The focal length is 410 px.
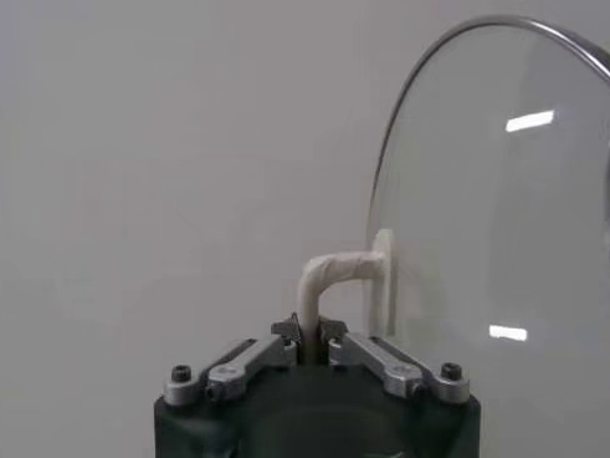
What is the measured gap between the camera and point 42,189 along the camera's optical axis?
49.9 cm

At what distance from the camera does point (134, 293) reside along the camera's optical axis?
46.9cm

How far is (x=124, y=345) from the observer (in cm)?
46.5

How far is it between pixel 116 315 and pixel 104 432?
0.14 metres

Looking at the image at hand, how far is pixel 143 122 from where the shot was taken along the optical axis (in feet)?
1.60

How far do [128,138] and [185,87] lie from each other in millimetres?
94

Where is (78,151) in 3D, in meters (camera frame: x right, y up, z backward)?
(-0.285, 0.098, -0.498)

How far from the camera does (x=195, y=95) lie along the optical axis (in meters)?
0.48

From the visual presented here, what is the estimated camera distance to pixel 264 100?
0.47 metres

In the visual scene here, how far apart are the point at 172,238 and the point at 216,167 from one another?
98mm

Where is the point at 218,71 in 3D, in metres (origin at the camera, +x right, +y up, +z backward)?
(-0.104, 0.187, -0.482)

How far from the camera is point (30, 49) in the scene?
52.1cm

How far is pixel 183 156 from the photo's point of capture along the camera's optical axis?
477 mm

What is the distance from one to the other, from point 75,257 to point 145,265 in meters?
0.10
